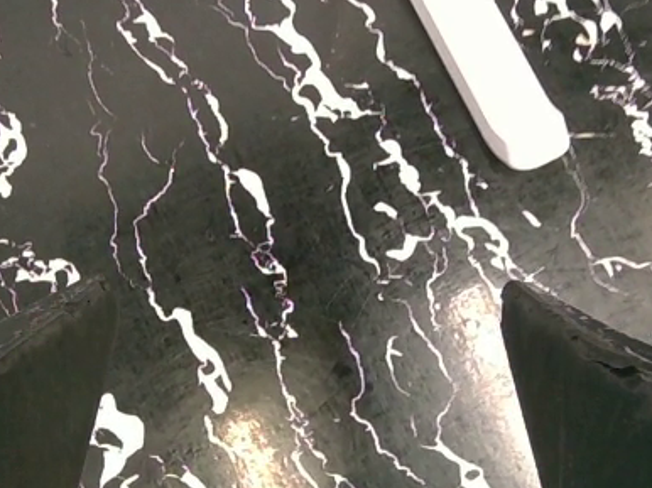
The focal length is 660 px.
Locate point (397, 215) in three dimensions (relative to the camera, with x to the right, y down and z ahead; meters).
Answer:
(0.034, -0.014, 0.316)

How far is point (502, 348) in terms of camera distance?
0.309 m

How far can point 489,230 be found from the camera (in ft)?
1.032

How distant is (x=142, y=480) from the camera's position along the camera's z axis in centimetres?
30.7

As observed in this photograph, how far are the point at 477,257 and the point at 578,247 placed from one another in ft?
0.159

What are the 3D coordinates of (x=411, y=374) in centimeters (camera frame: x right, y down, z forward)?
(3.9, 6.0, 30.9)

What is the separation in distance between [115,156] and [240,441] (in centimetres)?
15.0

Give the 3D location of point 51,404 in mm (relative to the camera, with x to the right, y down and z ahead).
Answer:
(-47, 27, 113)

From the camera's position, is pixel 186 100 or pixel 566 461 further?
pixel 186 100

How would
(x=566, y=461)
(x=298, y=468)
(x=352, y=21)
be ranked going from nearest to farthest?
(x=566, y=461) → (x=298, y=468) → (x=352, y=21)

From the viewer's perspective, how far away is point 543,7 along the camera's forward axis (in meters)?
0.325

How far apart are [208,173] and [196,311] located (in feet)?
0.220

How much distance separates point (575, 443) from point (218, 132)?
0.247 meters

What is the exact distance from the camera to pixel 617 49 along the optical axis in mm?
321

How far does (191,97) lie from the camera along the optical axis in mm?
325

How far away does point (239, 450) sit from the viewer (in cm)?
30.8

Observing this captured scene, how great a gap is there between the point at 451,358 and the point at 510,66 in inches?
5.44

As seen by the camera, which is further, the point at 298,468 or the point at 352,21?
the point at 352,21

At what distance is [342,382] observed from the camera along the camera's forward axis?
31.0 cm

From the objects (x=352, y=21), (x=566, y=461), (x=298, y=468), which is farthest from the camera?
(x=352, y=21)

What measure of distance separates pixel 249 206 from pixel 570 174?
0.155 metres

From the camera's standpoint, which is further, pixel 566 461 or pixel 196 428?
pixel 196 428

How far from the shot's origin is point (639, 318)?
0.309m
